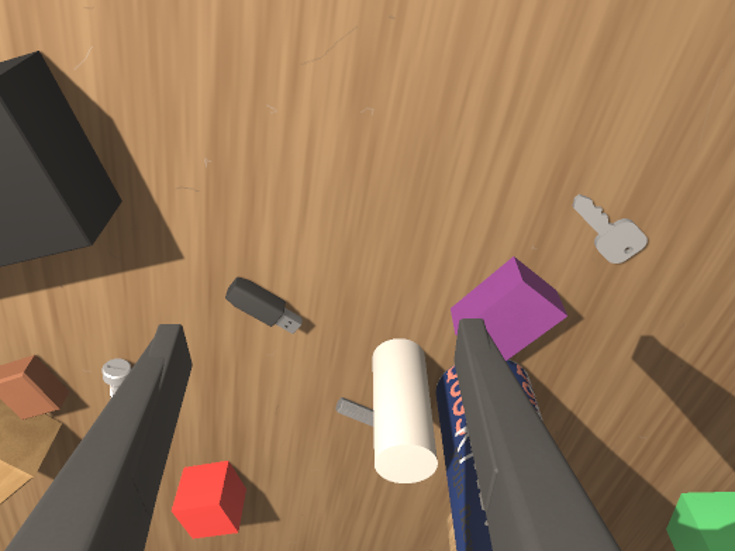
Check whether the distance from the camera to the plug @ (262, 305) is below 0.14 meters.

Nope

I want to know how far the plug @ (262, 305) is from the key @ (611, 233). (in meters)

0.170 meters

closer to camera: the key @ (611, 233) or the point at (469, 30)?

The point at (469, 30)

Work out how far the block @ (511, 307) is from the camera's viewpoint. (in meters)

0.284 meters

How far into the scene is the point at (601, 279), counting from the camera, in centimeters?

30.0 centimeters

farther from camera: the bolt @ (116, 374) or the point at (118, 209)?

The bolt @ (116, 374)

